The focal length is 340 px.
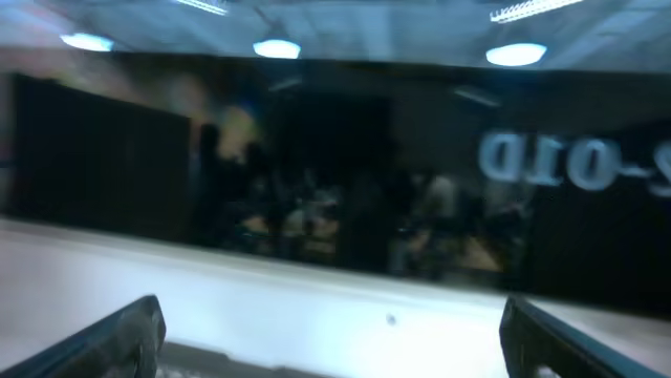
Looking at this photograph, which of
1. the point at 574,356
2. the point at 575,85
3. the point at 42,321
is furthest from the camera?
the point at 42,321

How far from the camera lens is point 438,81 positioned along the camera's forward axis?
0.74m

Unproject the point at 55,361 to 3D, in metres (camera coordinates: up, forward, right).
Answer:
(-0.031, 0.060, -0.050)

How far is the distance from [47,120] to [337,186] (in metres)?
0.81

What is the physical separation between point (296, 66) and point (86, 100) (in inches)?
22.65

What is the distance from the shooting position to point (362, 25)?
1.593ft

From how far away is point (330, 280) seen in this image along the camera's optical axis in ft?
2.20

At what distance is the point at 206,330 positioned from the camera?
28.81 inches

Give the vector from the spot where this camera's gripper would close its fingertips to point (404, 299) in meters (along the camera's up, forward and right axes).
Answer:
(-0.176, 0.543, 0.135)

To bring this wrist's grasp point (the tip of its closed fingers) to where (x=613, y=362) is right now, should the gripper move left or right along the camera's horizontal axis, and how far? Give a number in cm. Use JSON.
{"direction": "right", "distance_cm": 5.1}

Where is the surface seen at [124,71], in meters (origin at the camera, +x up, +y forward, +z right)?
(0.299, 0.871, -0.538)

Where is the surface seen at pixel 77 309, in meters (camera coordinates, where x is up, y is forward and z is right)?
(-0.291, 0.807, -0.612)

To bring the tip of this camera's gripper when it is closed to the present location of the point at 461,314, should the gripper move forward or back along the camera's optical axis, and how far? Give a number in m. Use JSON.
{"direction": "forward", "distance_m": 0.521}

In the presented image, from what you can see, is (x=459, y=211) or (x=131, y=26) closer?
(x=131, y=26)

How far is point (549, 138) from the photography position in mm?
717

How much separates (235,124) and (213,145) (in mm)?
79

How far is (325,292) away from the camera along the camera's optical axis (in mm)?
670

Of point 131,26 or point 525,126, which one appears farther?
point 525,126

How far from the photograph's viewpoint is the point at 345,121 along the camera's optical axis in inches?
31.03

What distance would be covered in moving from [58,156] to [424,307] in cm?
100.3

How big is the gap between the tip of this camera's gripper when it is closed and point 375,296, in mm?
588

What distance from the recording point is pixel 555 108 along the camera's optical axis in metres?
0.70

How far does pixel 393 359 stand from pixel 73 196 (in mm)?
916

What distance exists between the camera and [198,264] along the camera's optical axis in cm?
73.2

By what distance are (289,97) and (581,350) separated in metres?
0.80

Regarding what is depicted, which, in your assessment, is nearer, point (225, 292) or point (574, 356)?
point (574, 356)

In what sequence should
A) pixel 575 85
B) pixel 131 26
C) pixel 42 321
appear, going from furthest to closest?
1. pixel 42 321
2. pixel 575 85
3. pixel 131 26
